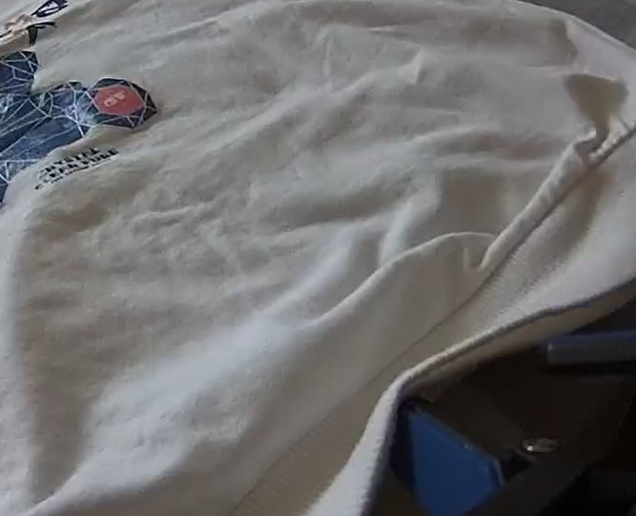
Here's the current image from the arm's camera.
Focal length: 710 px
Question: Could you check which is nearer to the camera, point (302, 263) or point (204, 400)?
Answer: point (204, 400)

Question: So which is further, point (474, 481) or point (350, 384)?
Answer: point (350, 384)

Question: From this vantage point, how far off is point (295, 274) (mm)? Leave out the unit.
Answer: 215

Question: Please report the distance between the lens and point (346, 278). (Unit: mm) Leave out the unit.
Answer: 212

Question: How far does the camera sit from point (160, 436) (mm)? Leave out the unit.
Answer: 177

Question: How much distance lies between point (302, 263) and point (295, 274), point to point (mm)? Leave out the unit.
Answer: 5

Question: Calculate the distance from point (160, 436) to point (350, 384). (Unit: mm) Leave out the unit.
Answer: 51

